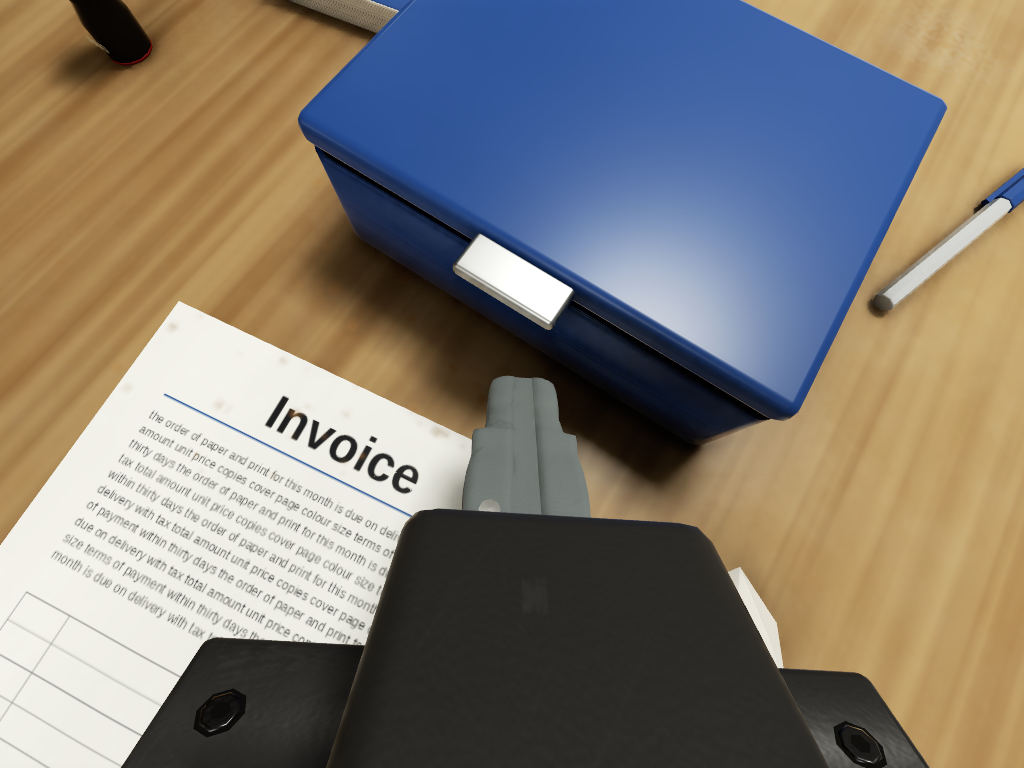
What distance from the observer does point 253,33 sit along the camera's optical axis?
27.8 centimetres

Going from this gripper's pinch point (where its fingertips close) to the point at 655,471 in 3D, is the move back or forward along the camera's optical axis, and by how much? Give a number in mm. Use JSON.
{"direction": "forward", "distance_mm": 50}

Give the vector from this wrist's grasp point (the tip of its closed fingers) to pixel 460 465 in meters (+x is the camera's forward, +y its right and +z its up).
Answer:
(0.047, -0.026, -0.031)

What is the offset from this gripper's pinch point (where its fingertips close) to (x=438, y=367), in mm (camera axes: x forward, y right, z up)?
(60, -37, 13)

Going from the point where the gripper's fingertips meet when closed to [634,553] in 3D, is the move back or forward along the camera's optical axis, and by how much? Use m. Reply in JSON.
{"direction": "back", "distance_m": 0.123}

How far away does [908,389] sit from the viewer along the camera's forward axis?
0.768 ft

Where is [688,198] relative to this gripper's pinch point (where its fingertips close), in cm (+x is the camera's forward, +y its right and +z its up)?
(0.1, 5.8, 6.9)

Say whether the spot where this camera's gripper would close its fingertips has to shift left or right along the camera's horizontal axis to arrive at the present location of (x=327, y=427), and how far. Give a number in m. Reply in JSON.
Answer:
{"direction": "left", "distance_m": 0.085}

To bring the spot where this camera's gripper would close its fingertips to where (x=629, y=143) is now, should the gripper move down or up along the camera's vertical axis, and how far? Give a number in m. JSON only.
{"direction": "up", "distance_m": 0.091}

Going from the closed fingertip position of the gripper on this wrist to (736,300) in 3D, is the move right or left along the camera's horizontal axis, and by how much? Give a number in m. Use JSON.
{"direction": "right", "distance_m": 0.070}

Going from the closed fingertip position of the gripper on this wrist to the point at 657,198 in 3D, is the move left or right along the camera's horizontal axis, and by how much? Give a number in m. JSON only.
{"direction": "right", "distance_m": 0.047}

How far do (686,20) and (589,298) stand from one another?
0.126 meters

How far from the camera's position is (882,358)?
9.36 inches

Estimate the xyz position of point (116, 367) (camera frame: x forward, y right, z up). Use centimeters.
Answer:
(22.2, -17.9, 0.7)

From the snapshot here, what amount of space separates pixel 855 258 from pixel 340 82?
0.191m

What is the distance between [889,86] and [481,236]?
0.168 meters

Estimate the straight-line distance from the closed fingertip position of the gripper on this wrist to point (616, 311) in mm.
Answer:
43

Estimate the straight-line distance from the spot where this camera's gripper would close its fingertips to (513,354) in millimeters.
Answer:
66

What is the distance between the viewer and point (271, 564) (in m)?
0.202

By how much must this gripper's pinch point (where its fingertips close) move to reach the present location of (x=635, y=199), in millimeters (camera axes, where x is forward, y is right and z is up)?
(0, 39, 69)
